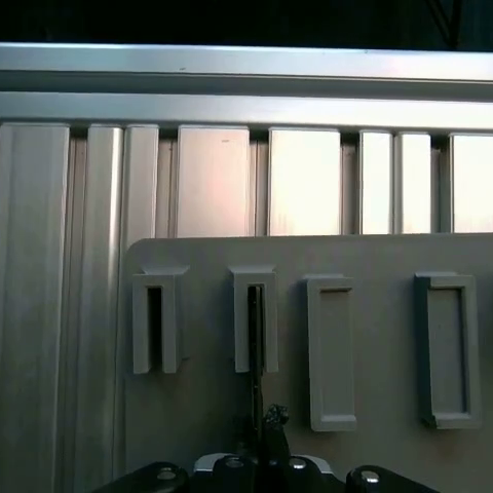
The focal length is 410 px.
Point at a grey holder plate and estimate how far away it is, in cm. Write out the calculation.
Location: (397, 372)
Opposite edges: (334, 237), (334, 468)
Apparent span = 468 − 237 = 231 px
Physical span ≈ 9.4 cm
Depth = focal length × physical span / apparent span = 410 × 9.4 / 231 = 16.7 cm
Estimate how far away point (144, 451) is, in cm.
16.6
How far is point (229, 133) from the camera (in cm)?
17.4
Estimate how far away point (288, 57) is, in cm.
17.4
